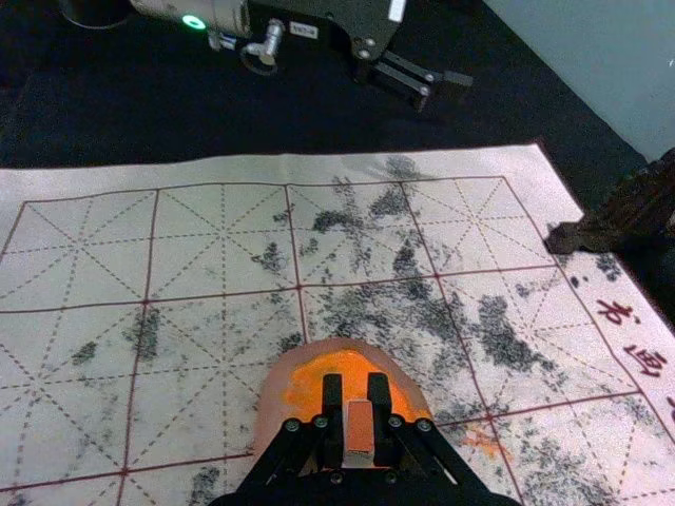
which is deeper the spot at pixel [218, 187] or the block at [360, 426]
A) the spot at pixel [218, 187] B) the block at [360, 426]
A
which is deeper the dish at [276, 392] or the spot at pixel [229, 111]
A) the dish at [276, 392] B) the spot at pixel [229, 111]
B
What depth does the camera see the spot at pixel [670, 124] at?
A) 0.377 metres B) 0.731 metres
A
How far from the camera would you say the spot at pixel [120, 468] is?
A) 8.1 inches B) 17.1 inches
A
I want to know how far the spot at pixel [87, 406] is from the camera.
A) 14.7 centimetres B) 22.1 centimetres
B
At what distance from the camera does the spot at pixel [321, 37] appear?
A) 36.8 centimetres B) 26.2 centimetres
B
